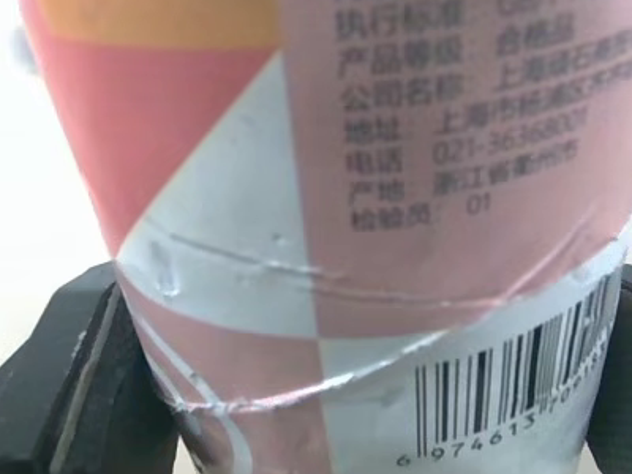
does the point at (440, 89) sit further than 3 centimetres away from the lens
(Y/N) Y.
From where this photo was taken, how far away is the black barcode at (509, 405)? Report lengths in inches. Looks like 2.4 inches.
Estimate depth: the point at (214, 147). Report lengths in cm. The point at (214, 147) sits about 5.1 centimetres away.
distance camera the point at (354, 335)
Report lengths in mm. I'd estimate 54 millimetres.
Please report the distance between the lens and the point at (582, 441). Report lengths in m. Roughly 0.075 metres.
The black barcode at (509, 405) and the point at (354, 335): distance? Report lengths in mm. I get 18 millimetres.
